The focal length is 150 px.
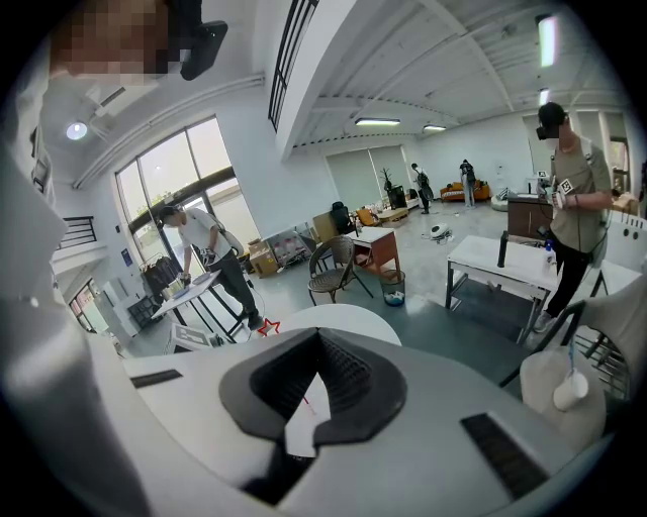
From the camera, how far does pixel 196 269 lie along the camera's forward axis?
3486 mm

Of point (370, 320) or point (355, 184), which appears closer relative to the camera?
point (370, 320)

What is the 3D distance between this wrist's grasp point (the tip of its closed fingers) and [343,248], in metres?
1.334

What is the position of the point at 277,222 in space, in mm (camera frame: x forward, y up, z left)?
(3797, 786, 1125)

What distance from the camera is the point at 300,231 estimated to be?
3694mm

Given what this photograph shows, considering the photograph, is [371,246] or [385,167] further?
[385,167]

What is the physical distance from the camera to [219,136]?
2979mm

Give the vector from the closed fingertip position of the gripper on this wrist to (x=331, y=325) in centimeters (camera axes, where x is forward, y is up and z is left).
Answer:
(41.3, -21.0, -4.3)

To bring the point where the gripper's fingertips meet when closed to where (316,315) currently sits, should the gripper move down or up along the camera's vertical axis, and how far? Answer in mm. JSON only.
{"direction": "down", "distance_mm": 199}

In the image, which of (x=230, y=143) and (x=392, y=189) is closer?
(x=230, y=143)

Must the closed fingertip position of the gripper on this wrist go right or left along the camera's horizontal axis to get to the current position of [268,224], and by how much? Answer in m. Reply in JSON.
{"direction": "left", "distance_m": 1.340}

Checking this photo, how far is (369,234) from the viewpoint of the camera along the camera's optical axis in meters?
1.892

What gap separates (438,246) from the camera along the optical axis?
239.6 centimetres

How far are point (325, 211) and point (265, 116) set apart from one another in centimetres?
308.7

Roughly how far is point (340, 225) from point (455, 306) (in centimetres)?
344.4

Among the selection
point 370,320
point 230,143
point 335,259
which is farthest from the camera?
point 230,143

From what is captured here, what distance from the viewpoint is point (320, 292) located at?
1.234 meters

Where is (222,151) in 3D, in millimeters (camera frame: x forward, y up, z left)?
(3123, 2637, 2556)

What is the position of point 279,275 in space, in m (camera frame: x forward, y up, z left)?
(3.157, -0.470, 0.887)

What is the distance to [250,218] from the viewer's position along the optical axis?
3754 millimetres

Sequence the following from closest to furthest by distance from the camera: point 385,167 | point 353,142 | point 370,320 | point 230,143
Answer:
point 370,320
point 230,143
point 353,142
point 385,167

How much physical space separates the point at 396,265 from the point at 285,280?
1970 mm

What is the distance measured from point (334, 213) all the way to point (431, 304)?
3361 mm

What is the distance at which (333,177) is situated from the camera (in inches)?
161.94

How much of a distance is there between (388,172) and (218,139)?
526.0 cm

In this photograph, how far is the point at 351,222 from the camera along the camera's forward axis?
4217 mm

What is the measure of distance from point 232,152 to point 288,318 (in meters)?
4.260
